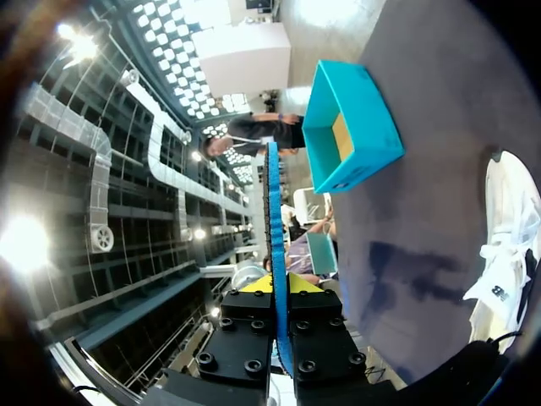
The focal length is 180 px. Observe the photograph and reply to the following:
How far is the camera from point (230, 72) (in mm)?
4033

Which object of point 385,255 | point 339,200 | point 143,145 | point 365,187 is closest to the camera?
point 385,255

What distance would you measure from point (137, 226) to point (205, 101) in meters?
5.167

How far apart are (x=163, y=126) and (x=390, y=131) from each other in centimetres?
663.4

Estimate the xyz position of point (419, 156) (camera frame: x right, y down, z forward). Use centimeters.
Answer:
(27.9, -10.4, 27.2)

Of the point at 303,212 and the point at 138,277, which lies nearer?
the point at 303,212

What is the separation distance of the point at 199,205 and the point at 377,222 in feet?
24.291

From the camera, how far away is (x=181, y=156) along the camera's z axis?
6052 millimetres

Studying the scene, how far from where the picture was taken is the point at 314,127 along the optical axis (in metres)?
0.704

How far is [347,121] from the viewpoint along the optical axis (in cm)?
31.4

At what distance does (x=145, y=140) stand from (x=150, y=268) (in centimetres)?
406.8

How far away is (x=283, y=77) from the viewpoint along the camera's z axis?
458.8 centimetres

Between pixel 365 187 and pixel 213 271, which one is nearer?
pixel 365 187

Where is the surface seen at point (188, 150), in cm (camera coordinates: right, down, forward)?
(-396.7, -241.5, 654.7)

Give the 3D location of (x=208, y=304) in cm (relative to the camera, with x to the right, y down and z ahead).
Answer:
(-319.0, 414.6, 639.7)

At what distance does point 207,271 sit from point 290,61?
7993 mm

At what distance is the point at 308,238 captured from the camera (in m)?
1.412

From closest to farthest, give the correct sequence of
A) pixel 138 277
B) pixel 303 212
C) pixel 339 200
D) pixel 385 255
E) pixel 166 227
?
pixel 385 255 → pixel 339 200 → pixel 303 212 → pixel 138 277 → pixel 166 227

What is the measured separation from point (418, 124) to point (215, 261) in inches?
312.76

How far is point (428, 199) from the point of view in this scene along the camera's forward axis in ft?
0.878

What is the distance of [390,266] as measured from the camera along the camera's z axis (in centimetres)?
42.0

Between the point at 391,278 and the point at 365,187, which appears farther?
the point at 365,187

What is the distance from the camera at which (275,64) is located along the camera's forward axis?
4021 millimetres
